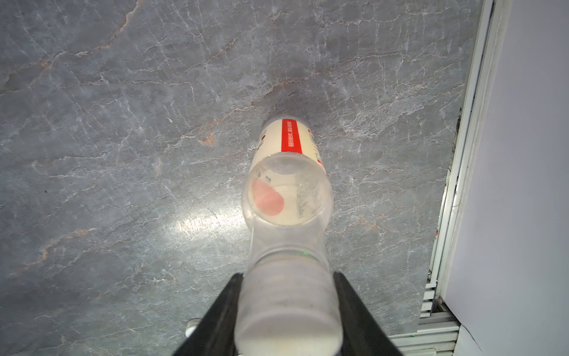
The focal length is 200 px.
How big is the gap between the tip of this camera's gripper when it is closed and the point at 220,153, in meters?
0.195

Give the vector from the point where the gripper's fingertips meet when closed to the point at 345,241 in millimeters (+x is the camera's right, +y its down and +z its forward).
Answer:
(90, 46, 211)

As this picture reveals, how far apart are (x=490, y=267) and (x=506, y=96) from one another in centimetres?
23.0

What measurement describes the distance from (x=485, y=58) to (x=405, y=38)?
10.4 cm

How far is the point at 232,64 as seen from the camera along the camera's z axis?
0.219 m

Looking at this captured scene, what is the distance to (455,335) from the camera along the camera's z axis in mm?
399

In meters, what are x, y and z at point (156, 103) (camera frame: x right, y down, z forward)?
(-0.151, -0.075, 0.232)

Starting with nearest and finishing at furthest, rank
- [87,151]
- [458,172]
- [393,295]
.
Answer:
[87,151], [458,172], [393,295]

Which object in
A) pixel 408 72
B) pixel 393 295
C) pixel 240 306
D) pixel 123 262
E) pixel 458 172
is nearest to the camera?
pixel 240 306

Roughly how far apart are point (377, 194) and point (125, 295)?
1.439 ft

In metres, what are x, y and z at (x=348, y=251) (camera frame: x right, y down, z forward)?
(0.099, 0.115, 0.313)

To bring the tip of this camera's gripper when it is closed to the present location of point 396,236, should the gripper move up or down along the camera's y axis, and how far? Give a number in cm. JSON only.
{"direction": "down", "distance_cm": 4.0}

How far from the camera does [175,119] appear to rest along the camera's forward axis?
239 millimetres

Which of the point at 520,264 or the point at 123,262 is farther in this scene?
the point at 123,262

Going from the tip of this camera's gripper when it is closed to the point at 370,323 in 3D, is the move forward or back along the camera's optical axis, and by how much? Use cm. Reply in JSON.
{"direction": "back", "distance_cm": 3.0}

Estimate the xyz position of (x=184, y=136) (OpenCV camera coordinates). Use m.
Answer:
(-0.125, -0.043, 0.246)

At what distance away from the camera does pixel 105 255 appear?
309mm

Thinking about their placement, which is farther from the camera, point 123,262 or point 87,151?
point 123,262

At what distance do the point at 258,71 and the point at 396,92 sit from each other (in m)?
0.161

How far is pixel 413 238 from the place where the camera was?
1.007ft

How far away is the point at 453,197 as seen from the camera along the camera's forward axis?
0.309 meters

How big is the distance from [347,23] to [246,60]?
11.2 cm

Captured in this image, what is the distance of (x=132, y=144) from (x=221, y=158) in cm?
11.0

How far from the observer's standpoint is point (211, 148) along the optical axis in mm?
252

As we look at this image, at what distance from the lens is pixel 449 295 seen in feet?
1.278

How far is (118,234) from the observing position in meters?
0.295
